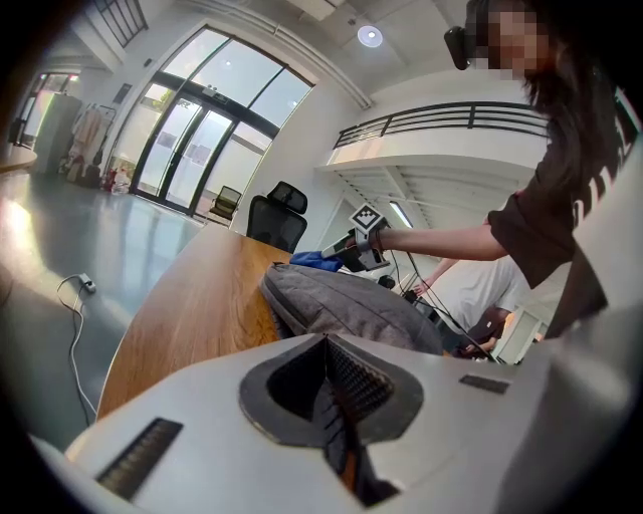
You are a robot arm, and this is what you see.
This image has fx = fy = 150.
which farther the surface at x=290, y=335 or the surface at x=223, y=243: the surface at x=223, y=243
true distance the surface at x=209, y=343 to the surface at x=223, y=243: 0.45 meters
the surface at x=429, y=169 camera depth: 1.85 meters
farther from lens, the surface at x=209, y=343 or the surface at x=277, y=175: the surface at x=277, y=175
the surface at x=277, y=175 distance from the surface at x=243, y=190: 0.88 meters
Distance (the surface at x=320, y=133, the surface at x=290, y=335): 4.43 meters
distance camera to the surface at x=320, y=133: 3.19 meters
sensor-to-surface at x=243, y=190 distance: 3.14 meters
